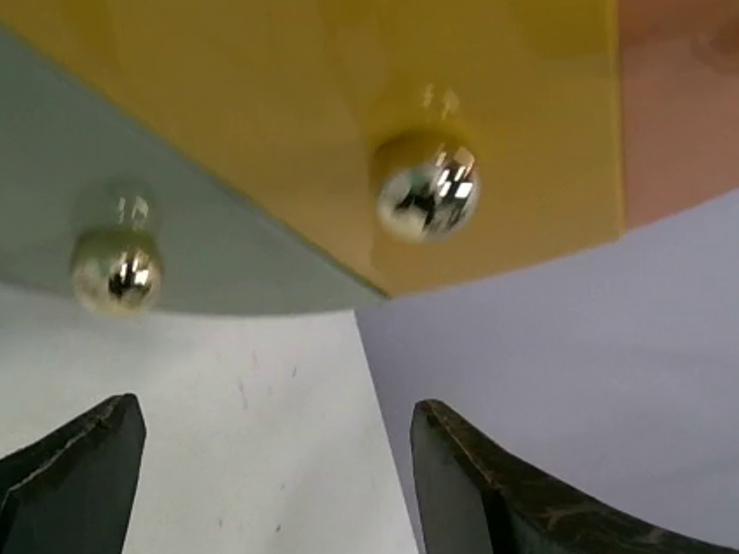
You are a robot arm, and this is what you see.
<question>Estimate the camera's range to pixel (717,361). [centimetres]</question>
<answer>51.7 cm</answer>
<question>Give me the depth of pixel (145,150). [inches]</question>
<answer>5.1 in</answer>
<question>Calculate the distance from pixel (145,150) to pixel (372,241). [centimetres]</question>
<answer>7.3 cm</answer>
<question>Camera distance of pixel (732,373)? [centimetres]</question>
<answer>51.5 cm</answer>
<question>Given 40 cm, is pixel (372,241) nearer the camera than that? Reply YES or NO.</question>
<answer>YES</answer>
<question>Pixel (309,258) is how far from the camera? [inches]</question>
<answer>7.5 in</answer>
